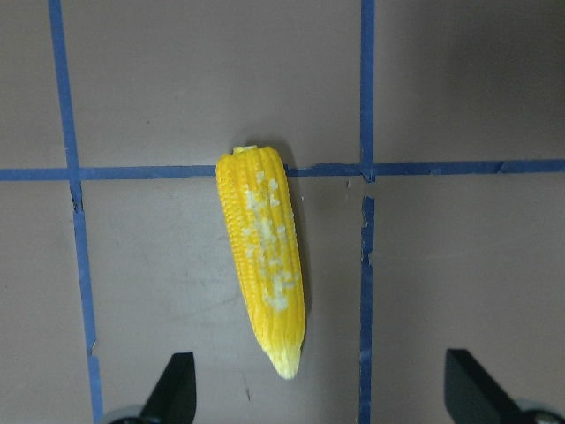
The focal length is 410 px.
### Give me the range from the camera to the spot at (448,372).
about 0.142 m

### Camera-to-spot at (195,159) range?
about 0.327 m

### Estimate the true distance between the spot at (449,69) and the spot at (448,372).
about 0.239 m

